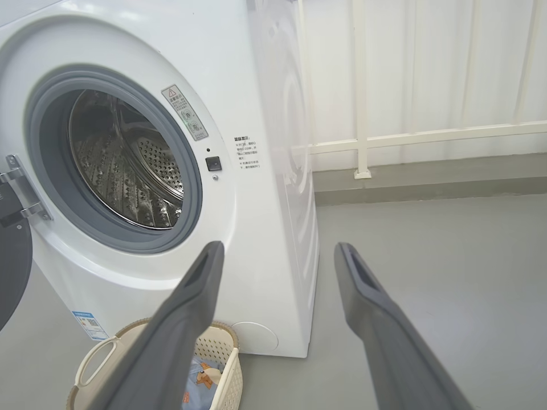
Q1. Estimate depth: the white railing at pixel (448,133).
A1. Roughly 1095 mm.

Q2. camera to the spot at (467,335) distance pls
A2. That's 592 mm.

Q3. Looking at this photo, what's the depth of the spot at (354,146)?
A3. 1170 mm.

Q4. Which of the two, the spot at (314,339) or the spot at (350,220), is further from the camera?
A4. The farther one is the spot at (350,220).

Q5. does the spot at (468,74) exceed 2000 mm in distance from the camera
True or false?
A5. false

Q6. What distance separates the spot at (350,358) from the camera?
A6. It's about 586 mm away.

